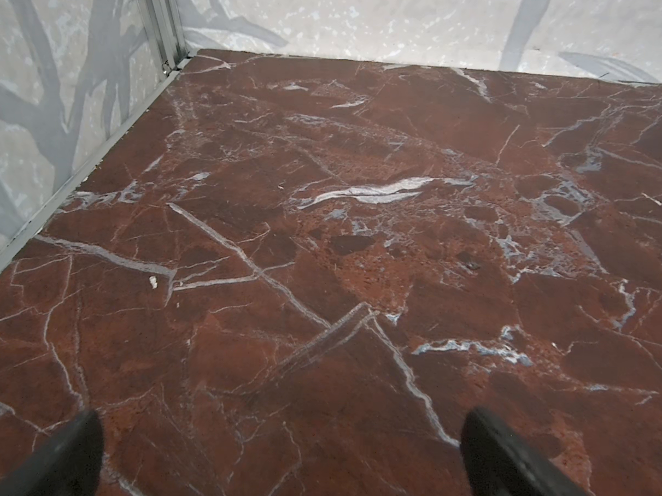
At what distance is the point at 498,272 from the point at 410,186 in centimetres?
7.9

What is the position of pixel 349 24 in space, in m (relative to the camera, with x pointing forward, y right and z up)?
(0.400, 0.019, 0.232)

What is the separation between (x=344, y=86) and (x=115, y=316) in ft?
0.901

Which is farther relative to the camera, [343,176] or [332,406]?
[343,176]

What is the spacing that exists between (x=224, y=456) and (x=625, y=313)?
0.697 ft

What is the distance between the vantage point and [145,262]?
0.715 feet

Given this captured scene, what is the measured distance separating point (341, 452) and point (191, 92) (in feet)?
1.041

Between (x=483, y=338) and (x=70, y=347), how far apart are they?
215 mm

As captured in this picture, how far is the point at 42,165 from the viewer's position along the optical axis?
0.301m

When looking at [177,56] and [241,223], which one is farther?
[177,56]

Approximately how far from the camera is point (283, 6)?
1.291ft

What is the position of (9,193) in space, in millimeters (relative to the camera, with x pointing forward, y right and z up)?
(274, -269, 42)

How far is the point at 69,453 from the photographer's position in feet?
0.253

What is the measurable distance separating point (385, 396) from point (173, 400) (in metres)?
0.100

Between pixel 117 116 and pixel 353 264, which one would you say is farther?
pixel 117 116

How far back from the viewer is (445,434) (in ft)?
0.572

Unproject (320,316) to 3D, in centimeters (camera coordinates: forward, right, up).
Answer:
(20.4, -0.7, -3.4)

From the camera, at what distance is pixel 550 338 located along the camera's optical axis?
8.08 inches

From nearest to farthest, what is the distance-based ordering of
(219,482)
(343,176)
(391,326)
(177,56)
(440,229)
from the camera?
1. (219,482)
2. (391,326)
3. (440,229)
4. (343,176)
5. (177,56)

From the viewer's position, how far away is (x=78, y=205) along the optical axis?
0.798 feet

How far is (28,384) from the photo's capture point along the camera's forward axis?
17.0 centimetres

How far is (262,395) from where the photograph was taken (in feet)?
0.581

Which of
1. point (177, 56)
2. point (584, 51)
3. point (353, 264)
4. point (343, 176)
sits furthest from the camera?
point (177, 56)
